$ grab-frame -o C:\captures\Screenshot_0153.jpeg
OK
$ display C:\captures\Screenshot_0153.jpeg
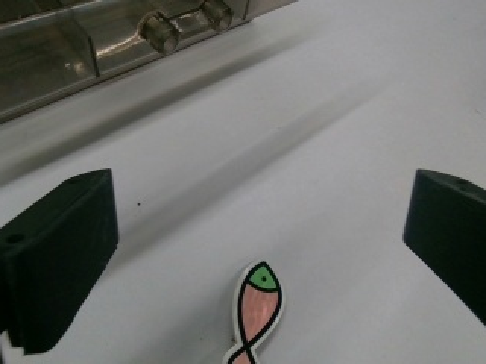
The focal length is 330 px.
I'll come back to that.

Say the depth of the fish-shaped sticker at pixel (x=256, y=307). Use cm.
14.9 centimetres
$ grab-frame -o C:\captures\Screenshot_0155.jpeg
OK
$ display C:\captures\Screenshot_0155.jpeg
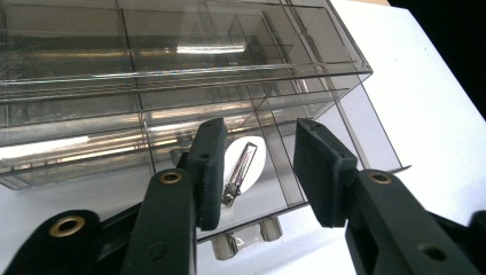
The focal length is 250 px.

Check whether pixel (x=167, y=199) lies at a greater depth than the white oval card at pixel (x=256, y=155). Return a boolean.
false
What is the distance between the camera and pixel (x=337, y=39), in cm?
18.1 centimetres
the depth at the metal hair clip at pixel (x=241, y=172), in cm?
14.4 centimetres
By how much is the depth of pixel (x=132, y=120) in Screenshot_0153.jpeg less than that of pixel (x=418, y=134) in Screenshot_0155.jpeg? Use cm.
13.7 centimetres
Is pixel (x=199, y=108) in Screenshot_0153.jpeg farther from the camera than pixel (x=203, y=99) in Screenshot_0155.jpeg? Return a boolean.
true
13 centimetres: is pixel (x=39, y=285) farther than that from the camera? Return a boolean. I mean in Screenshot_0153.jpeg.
false
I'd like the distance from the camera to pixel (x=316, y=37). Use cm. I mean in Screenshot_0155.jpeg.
20.0 centimetres
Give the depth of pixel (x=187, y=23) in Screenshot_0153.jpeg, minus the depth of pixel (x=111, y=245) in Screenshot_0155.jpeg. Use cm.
5.7 centimetres
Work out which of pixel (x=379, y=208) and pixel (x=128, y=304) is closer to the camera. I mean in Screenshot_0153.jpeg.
pixel (x=128, y=304)
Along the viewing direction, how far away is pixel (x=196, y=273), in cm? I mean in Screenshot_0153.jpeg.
15.8 centimetres
